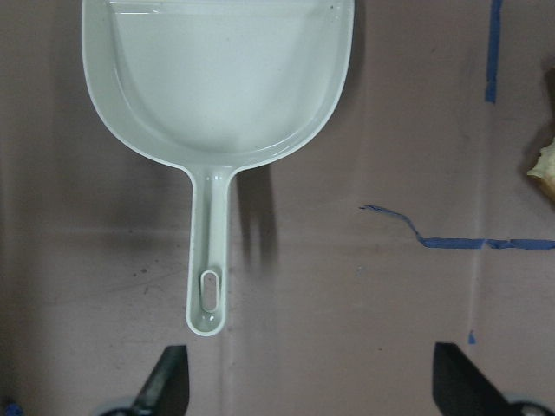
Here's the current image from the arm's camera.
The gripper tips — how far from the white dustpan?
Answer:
Around 286 mm
